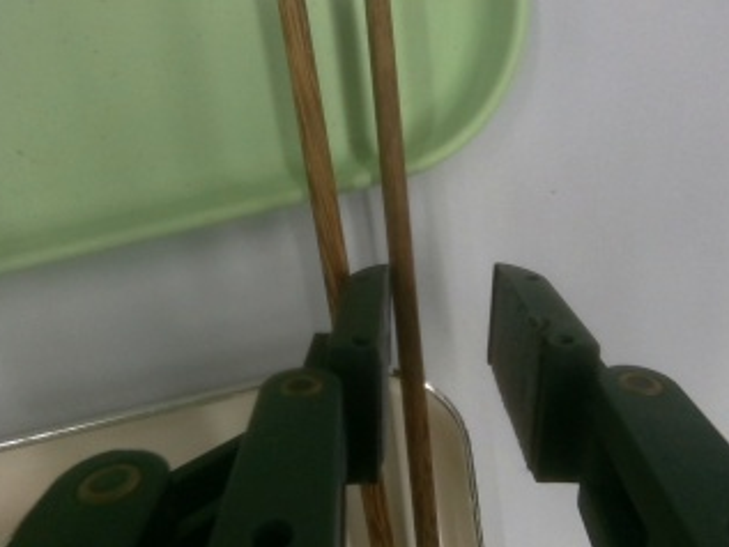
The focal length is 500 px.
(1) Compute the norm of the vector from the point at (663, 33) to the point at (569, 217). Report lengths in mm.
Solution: 53
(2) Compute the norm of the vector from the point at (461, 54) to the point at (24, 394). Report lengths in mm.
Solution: 134
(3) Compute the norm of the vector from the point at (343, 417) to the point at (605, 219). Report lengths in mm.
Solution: 107
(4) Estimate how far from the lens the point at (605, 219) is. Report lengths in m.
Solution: 0.138
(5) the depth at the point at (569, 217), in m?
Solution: 0.136
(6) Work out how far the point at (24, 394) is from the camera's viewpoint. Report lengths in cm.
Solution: 12.9
